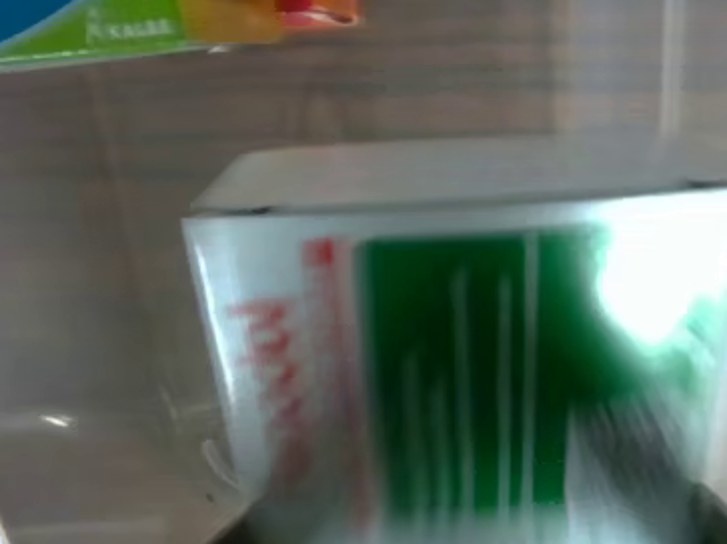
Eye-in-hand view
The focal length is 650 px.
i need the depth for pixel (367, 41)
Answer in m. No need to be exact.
0.16 meters

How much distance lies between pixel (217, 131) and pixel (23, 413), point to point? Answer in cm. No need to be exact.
10 centimeters

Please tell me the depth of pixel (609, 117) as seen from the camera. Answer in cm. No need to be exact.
16 centimeters

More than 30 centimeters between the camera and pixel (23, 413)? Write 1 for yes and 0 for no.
0

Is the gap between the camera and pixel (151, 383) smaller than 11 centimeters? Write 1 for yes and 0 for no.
0

